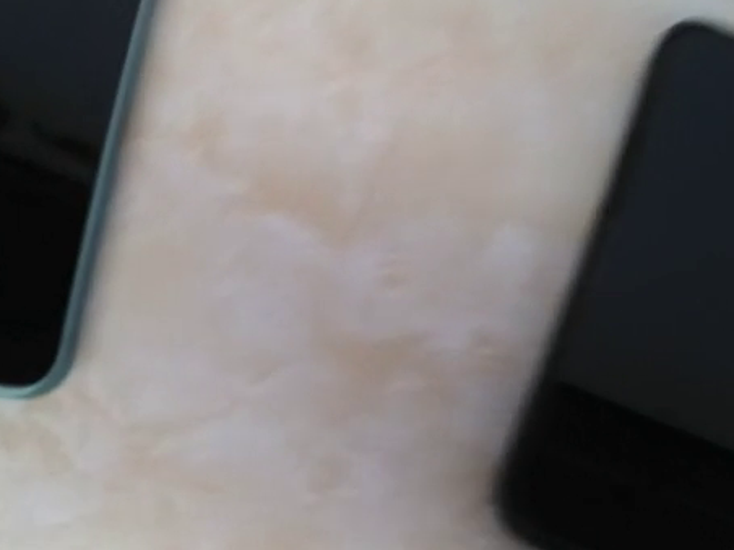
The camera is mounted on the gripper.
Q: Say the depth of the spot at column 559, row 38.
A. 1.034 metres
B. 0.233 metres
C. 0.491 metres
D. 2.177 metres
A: B
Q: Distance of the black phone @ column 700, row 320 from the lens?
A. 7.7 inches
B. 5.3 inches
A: A
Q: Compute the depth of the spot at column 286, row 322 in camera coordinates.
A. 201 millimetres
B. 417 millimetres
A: A
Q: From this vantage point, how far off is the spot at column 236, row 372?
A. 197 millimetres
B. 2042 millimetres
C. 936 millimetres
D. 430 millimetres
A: A
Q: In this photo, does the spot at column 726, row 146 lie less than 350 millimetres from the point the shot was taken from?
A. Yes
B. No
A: A
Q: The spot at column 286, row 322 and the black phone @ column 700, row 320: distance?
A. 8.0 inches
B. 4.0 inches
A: B
